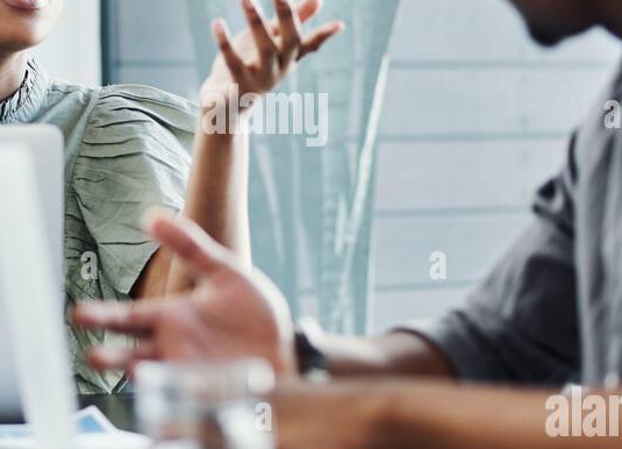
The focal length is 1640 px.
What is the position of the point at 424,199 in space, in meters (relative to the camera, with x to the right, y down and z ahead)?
(0.22, -0.05, 3.14)

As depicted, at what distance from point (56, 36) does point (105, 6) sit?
0.13m

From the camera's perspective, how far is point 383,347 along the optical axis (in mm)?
1535

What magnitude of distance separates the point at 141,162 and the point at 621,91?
1000mm

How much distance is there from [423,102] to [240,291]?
1.80 meters

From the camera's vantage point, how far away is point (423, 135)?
312 centimetres

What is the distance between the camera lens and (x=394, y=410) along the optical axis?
110 cm

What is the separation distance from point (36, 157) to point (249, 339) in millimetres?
343

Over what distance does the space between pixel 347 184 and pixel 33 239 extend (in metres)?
2.05

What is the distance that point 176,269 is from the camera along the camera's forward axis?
83.6 inches

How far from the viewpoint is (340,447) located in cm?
112

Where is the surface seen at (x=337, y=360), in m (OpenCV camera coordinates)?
(0.02, 0.12, 1.48)

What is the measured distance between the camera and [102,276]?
228cm

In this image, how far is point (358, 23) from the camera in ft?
10.2

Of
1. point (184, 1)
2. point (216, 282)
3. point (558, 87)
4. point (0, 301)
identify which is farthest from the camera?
point (184, 1)

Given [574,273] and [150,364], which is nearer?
[150,364]

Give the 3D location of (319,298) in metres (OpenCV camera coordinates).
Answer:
(0.02, 0.14, 3.19)

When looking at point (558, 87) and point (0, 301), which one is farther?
point (558, 87)

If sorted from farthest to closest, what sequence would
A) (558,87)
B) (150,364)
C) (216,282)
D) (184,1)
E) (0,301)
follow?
1. (184,1)
2. (558,87)
3. (0,301)
4. (216,282)
5. (150,364)

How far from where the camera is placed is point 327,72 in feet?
10.3

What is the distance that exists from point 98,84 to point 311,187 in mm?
637

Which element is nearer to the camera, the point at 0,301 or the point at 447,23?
the point at 0,301

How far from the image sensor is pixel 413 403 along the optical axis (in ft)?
3.60
